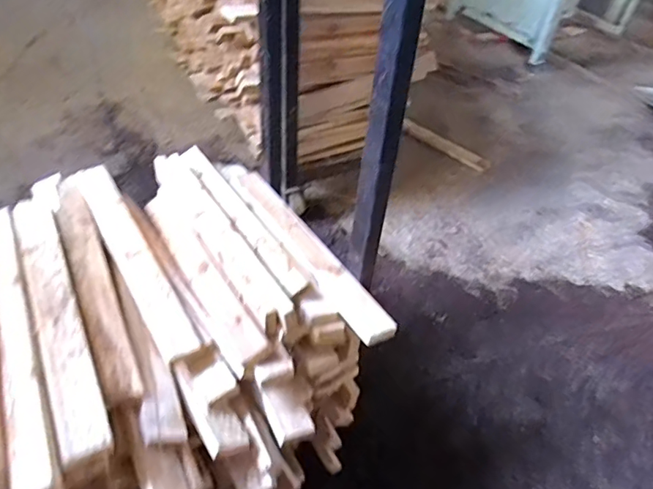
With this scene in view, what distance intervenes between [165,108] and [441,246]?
124.1 centimetres

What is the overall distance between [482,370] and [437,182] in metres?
0.812

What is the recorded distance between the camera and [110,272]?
833mm

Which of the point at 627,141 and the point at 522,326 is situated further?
the point at 627,141

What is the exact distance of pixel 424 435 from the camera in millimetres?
1203

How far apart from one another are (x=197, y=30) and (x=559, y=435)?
168.3 centimetres

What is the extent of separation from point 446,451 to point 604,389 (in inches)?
18.59

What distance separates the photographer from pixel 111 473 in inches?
25.34

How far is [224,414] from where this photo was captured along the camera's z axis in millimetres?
724

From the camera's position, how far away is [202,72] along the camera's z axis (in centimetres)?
177.0

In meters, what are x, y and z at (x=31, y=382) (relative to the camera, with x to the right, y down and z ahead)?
(-0.360, 0.168, 0.622)

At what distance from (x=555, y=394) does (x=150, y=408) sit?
1052mm

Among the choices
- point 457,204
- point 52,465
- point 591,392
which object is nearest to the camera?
point 52,465

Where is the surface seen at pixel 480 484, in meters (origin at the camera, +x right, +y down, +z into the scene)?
(0.343, 0.536, 1.138)

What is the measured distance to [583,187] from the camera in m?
1.993

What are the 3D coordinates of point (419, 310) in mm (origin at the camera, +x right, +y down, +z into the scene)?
(269, 191, 1472)

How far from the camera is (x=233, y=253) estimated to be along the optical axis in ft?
2.741

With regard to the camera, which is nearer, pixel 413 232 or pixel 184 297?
pixel 184 297

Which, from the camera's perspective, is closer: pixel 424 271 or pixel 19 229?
pixel 19 229

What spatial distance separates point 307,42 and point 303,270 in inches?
31.44

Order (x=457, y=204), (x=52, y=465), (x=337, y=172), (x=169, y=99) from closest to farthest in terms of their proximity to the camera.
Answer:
(x=52, y=465) < (x=337, y=172) < (x=457, y=204) < (x=169, y=99)

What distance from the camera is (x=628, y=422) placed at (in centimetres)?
127.5

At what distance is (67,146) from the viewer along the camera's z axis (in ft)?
6.473
